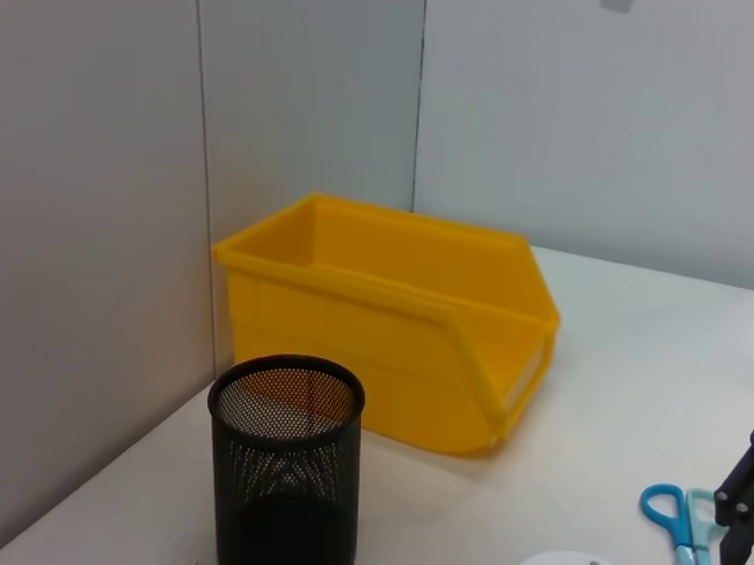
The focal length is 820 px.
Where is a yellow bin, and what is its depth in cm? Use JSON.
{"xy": [432, 308], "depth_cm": 49.9}
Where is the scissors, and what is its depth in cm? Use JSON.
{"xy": [690, 532], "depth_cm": 48.6}
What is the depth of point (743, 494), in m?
0.388
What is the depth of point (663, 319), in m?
0.755
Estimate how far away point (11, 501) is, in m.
0.476
